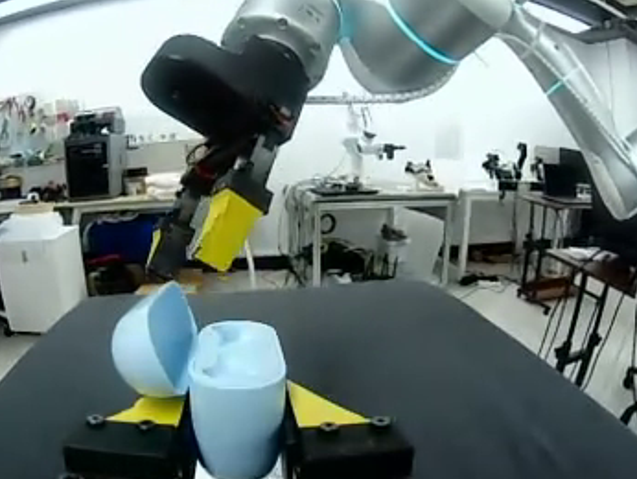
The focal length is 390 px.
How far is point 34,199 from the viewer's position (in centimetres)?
245.0

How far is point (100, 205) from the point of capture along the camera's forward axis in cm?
233.1

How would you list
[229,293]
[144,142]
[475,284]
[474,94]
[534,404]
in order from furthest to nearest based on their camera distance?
1. [474,94]
2. [475,284]
3. [144,142]
4. [229,293]
5. [534,404]

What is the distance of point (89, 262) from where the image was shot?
2450 mm

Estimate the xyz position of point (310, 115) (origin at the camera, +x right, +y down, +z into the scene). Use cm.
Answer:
(-4.5, -99.4, 301.7)

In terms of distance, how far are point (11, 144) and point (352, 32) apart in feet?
11.58

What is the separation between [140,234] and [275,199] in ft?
3.59

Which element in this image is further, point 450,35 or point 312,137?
point 312,137

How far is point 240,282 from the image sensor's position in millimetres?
2848

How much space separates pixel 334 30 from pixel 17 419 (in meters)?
0.51

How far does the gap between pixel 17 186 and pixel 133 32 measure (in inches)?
66.29

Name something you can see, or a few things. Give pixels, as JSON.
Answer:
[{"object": "case", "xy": [218, 380]}]

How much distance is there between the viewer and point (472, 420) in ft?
1.14

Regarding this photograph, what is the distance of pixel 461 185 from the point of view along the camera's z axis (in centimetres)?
282.9

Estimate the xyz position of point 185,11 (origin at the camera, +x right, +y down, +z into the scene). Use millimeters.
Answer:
(-1026, -1910, 2696)

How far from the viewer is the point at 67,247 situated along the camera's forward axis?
1937 mm

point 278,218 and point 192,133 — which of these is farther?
point 278,218

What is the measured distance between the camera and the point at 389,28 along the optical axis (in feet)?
1.04
